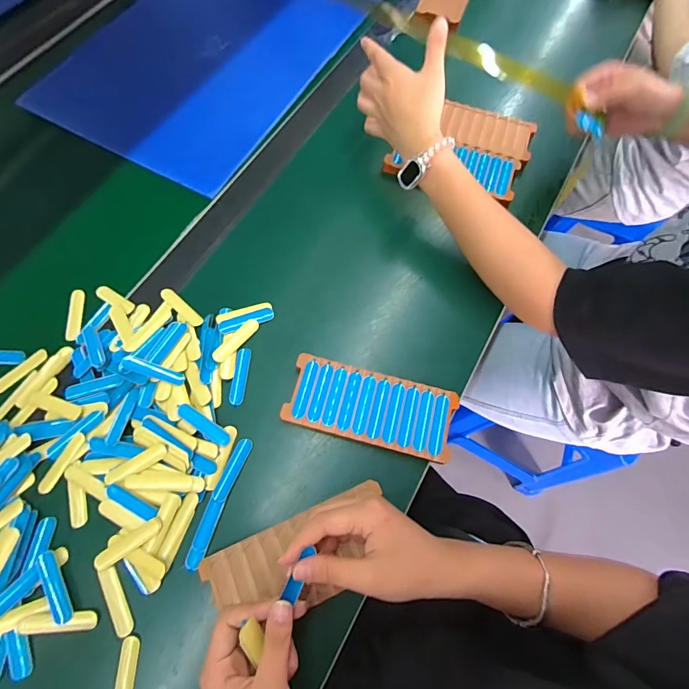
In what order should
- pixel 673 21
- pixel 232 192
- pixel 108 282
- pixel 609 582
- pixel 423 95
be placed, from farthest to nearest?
pixel 673 21
pixel 108 282
pixel 232 192
pixel 423 95
pixel 609 582

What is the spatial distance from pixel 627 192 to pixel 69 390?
1.013m

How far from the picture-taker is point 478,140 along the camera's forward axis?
1.754 feet

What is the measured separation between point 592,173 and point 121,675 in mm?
1072

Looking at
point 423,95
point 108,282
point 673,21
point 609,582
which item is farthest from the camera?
point 673,21

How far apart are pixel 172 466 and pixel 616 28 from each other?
99.6 cm

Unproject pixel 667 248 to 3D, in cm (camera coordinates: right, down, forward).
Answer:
(42.4, -12.7, 50.7)

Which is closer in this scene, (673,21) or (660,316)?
(660,316)

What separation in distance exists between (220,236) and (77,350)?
206 mm

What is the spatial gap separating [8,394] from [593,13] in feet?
3.517

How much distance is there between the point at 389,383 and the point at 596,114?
1.252ft

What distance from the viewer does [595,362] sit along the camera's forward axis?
1.330ft

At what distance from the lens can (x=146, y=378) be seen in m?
0.401

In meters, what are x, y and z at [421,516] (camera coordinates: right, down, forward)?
(0.103, 0.232, 0.520)

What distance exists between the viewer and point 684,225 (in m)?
0.496

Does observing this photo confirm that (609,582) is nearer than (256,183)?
Yes

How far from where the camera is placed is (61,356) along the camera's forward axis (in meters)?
0.423

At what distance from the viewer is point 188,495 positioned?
372 mm

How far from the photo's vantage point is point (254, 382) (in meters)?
0.421

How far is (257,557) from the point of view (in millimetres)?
349

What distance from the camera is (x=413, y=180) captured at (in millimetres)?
432

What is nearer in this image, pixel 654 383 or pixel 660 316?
pixel 660 316

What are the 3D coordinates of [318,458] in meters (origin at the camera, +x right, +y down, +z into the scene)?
(-0.027, 0.118, 0.400)
